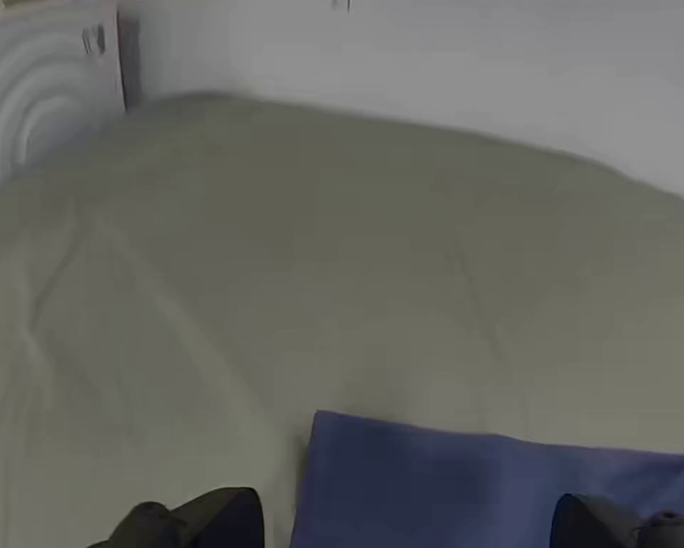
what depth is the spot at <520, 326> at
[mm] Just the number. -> 324
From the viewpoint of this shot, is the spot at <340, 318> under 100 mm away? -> no
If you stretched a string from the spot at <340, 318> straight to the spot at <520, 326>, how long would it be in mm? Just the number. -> 156
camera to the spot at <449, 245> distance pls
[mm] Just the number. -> 425
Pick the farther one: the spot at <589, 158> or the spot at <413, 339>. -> spot at <589, 158>
